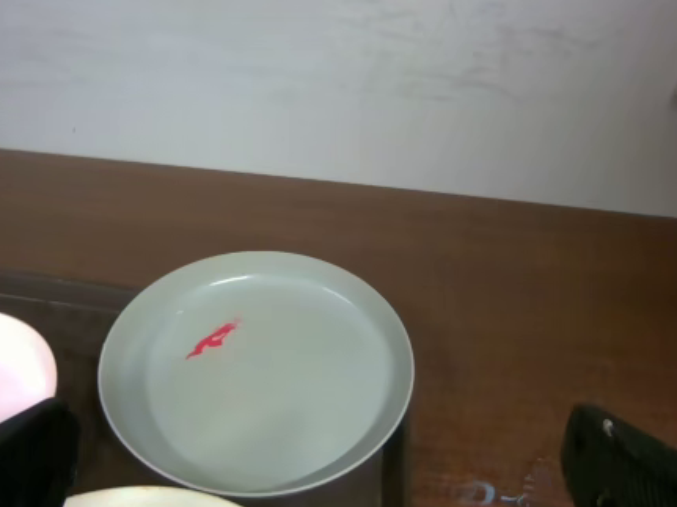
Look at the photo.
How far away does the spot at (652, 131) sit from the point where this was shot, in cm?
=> 58.5 cm
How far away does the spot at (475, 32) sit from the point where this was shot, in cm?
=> 54.2 cm
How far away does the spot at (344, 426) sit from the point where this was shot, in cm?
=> 30.0 cm
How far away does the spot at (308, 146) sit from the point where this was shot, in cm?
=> 61.2 cm
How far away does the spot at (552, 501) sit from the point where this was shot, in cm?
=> 27.9 cm
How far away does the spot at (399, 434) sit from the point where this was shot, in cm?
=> 29.9 cm
